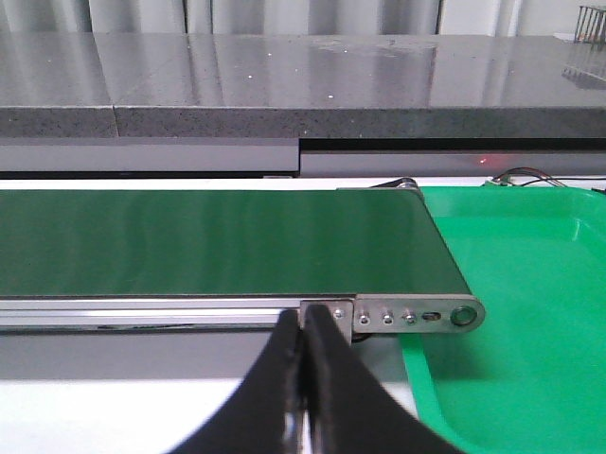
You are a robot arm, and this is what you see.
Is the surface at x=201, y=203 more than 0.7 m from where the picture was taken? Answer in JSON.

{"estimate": false}

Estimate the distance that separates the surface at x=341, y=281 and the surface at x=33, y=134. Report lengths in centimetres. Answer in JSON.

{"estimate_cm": 45.3}

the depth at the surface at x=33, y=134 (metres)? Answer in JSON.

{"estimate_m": 0.561}

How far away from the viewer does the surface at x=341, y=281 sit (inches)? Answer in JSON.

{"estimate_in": 12.0}

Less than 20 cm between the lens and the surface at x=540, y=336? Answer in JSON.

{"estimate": false}

